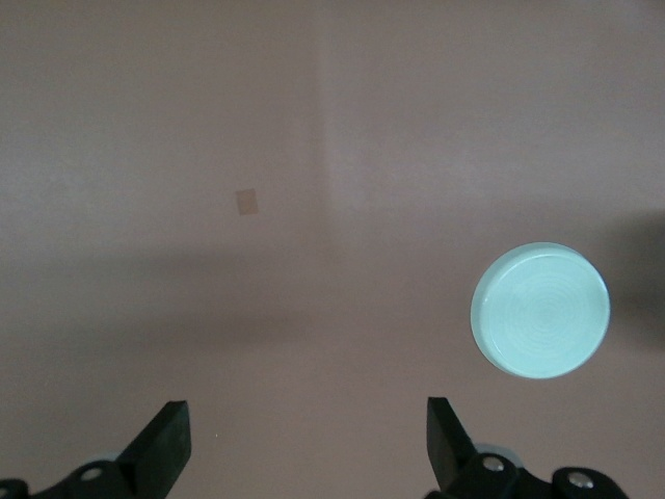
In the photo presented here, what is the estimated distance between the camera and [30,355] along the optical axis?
19.80 inches

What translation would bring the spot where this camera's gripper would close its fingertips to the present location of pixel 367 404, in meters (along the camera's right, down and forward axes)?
(0.052, 0.137, 0.366)

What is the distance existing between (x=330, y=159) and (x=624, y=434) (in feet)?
1.80

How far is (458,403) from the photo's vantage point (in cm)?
53.6

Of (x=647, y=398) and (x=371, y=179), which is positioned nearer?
(x=371, y=179)

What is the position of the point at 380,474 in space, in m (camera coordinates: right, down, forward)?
(0.061, 0.299, 0.542)

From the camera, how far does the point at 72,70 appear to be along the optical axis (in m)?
0.47

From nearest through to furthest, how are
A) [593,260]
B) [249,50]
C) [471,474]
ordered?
[471,474] < [249,50] < [593,260]

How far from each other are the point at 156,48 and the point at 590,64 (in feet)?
1.72

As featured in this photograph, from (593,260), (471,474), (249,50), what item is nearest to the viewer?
(471,474)

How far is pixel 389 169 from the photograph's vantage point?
0.49 meters

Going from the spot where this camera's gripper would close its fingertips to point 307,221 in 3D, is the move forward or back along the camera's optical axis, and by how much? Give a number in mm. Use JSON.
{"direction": "forward", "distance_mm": 334}

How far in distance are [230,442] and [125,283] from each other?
24.6 cm

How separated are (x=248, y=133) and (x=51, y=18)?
255 millimetres

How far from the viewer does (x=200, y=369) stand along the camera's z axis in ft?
1.69

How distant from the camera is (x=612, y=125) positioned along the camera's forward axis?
500 mm

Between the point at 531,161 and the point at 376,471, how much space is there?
0.45m

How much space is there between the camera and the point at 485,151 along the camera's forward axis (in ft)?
1.63

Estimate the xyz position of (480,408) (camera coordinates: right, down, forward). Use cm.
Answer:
(19.5, 20.7, 53.8)

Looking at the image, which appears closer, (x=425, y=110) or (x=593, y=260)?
(x=425, y=110)

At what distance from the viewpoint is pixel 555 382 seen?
0.54m

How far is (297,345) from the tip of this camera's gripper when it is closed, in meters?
0.36

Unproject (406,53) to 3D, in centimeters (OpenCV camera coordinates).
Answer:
(8.5, -24.0, 48.0)

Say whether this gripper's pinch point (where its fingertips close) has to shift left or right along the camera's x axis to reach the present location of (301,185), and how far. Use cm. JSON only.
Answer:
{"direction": "left", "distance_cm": 3.1}

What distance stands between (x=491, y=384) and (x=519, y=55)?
1.372ft

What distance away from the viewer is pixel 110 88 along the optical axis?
0.47 meters
